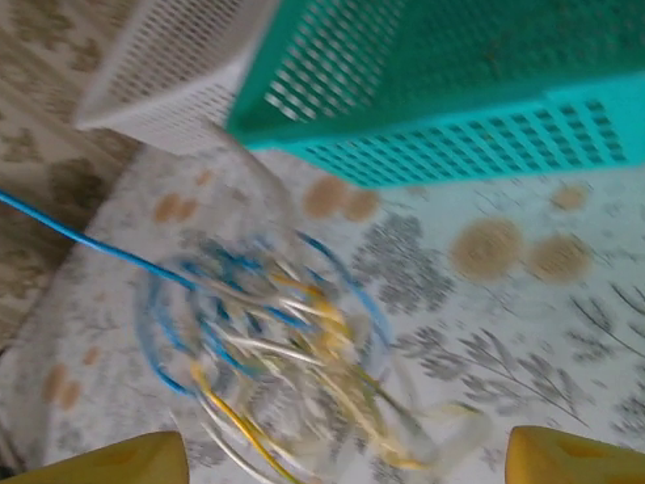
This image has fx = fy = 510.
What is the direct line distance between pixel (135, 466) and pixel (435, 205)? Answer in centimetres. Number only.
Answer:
28.1
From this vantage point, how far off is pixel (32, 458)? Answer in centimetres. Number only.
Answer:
46.0
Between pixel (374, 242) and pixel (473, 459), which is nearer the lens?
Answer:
pixel (473, 459)
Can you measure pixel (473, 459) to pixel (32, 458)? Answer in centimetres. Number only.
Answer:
41.1
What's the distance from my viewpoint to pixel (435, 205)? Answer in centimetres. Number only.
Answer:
33.1
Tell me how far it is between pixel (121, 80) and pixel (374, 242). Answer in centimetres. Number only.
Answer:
35.8
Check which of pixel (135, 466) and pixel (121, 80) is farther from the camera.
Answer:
pixel (121, 80)
